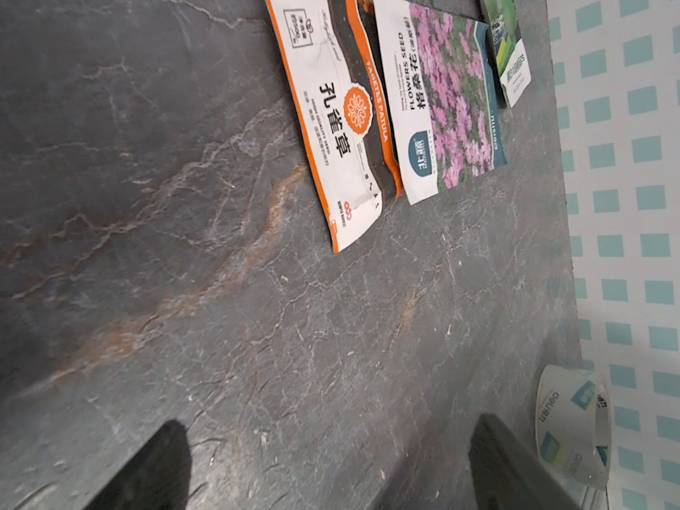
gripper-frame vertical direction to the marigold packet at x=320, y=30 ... up
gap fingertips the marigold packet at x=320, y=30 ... 163 mm
